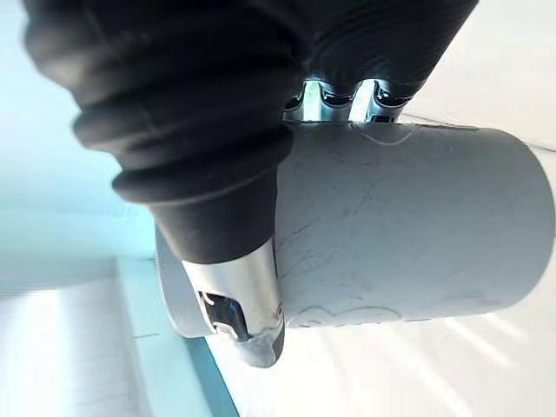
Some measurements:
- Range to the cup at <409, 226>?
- approx. 8.8 centimetres
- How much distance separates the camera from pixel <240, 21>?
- approx. 4.5 centimetres
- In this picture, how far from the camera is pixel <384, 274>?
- approx. 8.9 centimetres
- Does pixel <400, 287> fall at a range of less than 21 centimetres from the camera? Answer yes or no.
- yes
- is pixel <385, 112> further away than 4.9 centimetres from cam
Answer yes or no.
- yes
